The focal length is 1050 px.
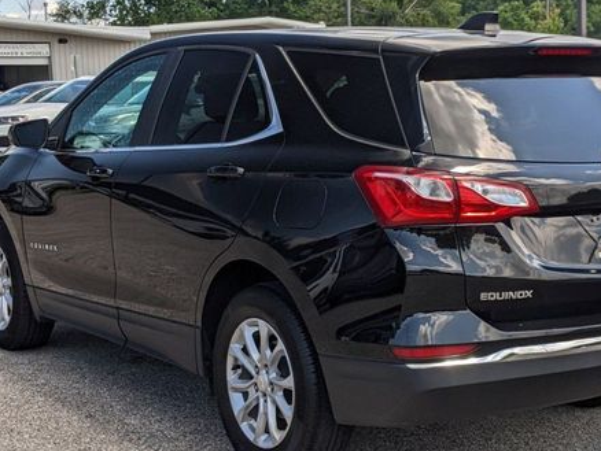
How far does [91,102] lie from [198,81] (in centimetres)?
114

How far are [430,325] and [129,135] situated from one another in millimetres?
2217

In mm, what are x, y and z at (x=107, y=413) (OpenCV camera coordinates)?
(-913, 891, 5011)

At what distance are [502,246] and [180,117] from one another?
185cm

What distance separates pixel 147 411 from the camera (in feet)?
16.4

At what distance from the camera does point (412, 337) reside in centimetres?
348

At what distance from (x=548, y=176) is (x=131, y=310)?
220cm

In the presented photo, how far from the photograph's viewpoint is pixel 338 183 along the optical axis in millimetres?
3732

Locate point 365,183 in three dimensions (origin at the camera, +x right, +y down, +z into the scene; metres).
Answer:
(0.22, -0.15, 3.61)

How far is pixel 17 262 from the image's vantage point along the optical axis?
6127mm

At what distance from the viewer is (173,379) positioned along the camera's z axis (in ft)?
18.4

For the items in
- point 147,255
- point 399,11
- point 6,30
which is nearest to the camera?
point 147,255

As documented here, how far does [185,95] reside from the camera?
4.82 metres

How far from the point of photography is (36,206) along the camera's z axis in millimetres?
5805

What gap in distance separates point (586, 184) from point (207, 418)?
216cm

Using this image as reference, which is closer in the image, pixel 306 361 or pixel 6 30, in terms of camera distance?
pixel 306 361

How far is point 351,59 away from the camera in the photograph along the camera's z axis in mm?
3953

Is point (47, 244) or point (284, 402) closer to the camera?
point (284, 402)

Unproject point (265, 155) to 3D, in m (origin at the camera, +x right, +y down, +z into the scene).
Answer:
(-0.14, -0.27, 4.14)

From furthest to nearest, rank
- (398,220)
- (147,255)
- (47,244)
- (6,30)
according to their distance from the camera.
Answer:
(6,30), (47,244), (147,255), (398,220)

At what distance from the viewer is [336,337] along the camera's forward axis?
366cm

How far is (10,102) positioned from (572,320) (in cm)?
2100
